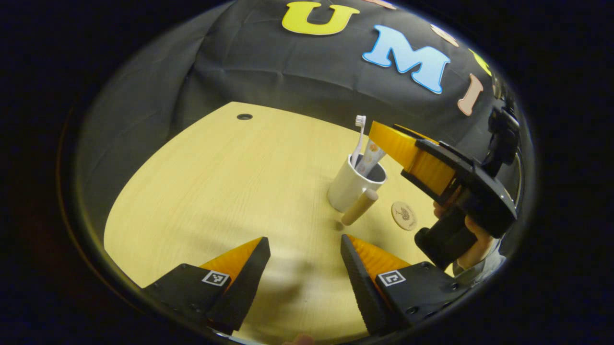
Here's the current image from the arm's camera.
(1) Distance of the point at <401, 107> from the lens? Give it in metres.
Solution: Approximately 0.545 m.
(2) Looking at this photo, would you say the point at <411, 115> is nearer to the camera than the point at <265, 153>?
Solution: No.
(3) Checking: how far is the point at <411, 115> from the point at <335, 191>? Give it in metres.
Solution: Approximately 0.634 m.
